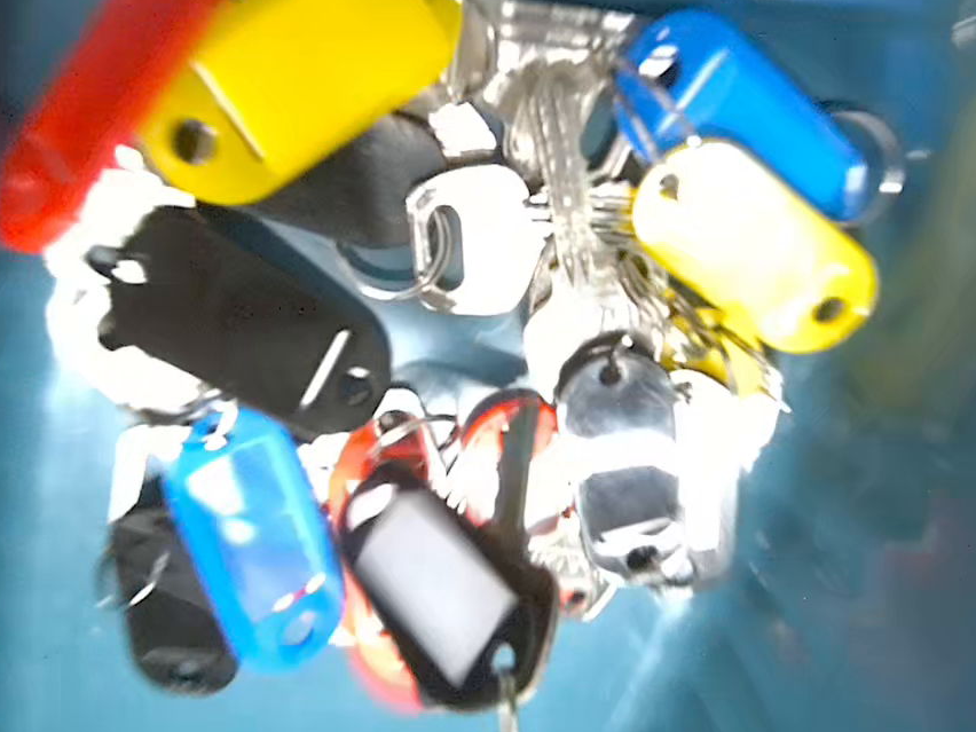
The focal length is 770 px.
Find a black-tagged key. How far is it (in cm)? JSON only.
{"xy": [242, 319], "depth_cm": 11.4}
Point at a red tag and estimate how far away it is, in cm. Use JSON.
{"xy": [150, 22], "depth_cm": 10.0}
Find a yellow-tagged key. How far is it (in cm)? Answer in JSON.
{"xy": [317, 50], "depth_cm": 10.3}
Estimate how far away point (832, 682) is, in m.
0.135
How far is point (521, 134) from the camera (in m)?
0.123
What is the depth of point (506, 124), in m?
0.122
